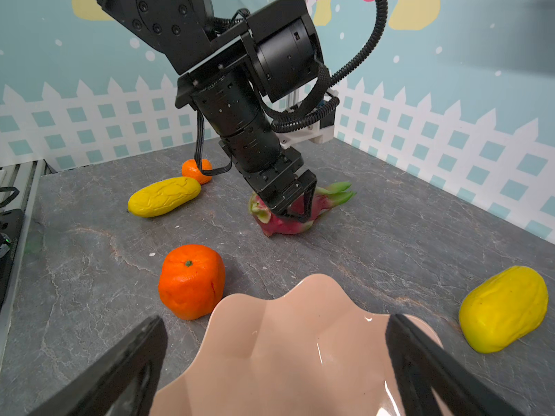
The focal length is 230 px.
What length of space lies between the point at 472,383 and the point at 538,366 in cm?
31.8

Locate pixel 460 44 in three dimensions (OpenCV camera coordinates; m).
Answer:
(0.354, -0.297, 0.440)

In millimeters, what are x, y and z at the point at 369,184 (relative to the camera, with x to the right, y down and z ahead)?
(203, -50, 513)

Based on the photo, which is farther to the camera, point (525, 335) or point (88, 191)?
point (88, 191)

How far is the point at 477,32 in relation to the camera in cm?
41.7

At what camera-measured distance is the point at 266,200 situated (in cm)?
28.0

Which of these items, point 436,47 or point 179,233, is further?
point 436,47

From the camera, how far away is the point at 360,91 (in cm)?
64.2

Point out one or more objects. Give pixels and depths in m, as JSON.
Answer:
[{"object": "bowl", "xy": [308, 279], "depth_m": 0.246}]

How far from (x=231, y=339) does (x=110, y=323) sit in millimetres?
157

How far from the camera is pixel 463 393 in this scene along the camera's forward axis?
0.060 meters

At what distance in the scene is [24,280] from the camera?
0.307m

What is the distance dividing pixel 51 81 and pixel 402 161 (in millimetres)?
835

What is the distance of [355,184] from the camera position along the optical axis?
1.679 feet

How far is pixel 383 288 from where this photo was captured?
318 millimetres

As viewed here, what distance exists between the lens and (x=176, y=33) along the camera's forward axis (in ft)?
0.591

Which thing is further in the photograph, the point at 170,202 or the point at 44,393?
the point at 170,202

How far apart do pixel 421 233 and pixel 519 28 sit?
13.91 inches
